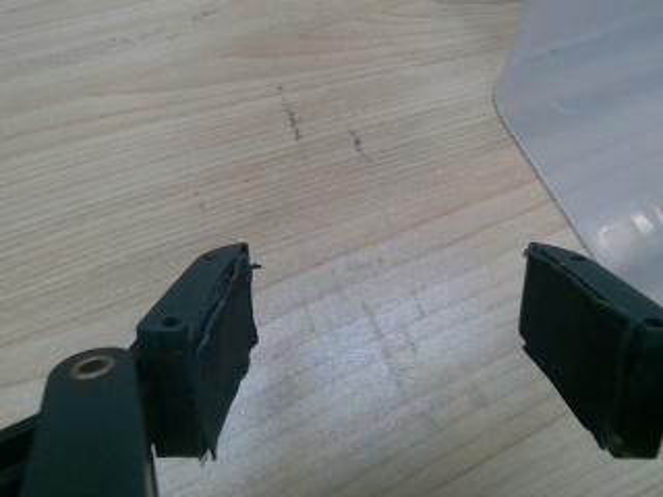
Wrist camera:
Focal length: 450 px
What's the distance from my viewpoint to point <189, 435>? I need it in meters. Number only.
0.071
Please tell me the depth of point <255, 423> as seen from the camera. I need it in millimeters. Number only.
134
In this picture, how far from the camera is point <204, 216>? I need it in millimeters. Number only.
163
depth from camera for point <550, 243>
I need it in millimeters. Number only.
156
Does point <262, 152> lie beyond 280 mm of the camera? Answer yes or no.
No.
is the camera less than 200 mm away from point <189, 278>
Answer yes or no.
Yes.
